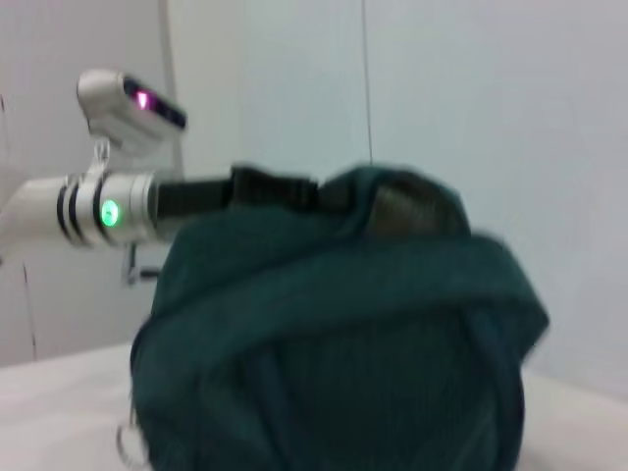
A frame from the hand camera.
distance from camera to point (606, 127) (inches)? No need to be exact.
Approximately 19 in
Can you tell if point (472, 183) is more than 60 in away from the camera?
No
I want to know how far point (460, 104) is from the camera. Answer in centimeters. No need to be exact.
Approximately 61 cm
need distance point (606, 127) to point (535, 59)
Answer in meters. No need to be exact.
Approximately 0.09 m
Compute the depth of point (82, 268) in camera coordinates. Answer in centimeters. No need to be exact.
Approximately 133 cm
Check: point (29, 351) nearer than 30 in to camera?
No
